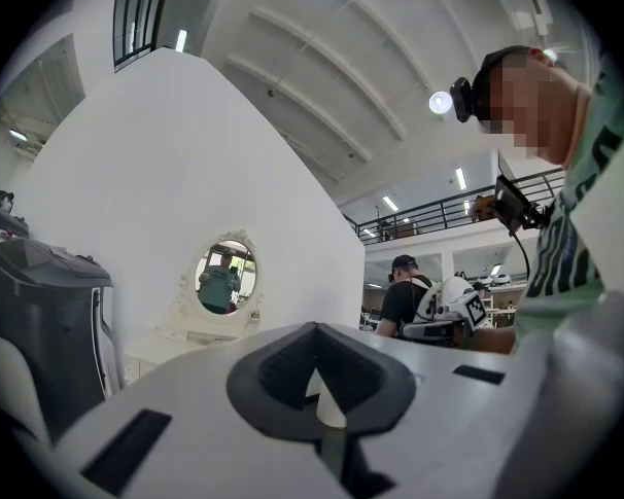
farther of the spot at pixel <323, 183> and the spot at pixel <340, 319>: The spot at pixel <323, 183>.
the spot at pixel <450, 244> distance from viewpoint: 2.70 m.
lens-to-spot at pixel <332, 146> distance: 4.73 m.
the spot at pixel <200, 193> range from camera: 1.01 m.
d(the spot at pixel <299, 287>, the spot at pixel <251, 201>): 0.90 m.
